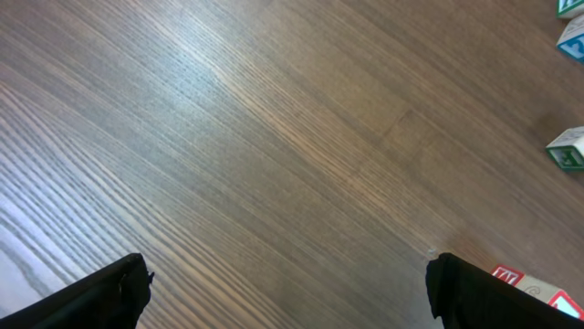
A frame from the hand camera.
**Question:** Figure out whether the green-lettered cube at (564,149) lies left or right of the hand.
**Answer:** Right

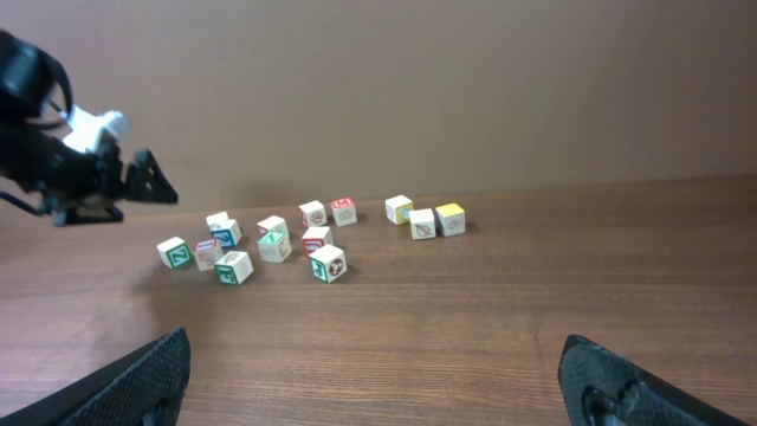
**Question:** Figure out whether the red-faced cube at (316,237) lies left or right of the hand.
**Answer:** Left

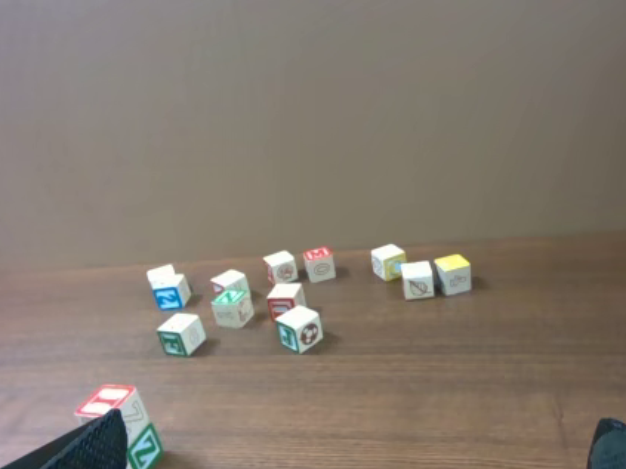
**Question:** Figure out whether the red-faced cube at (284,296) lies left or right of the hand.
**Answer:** Left

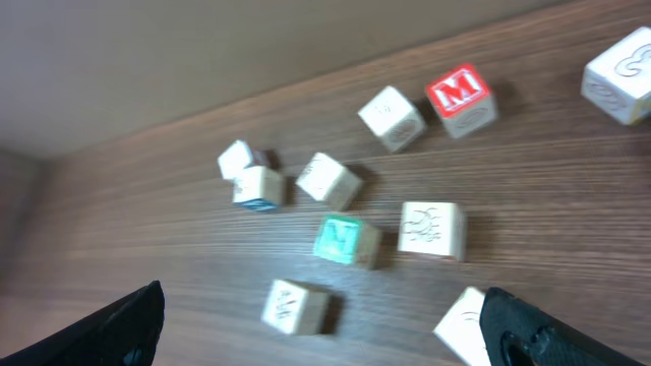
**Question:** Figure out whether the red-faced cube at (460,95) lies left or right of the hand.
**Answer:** Right

